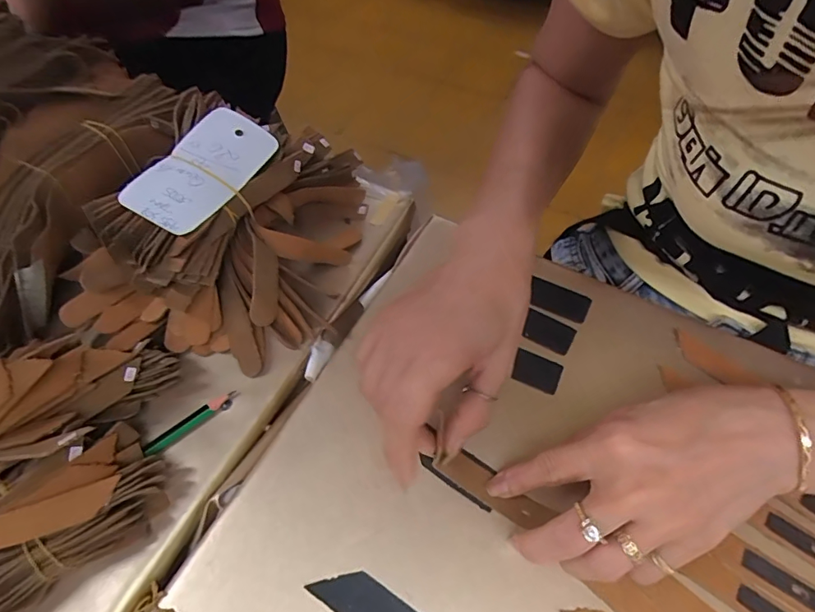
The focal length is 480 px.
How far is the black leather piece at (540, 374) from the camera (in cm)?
31.3
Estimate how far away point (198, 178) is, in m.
0.317
